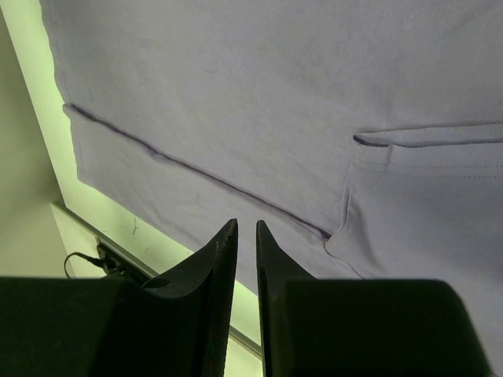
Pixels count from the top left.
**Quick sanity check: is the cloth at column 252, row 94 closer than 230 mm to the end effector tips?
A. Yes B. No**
A.

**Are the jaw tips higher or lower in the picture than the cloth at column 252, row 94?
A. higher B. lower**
B.

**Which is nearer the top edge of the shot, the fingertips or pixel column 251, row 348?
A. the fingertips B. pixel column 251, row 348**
A.

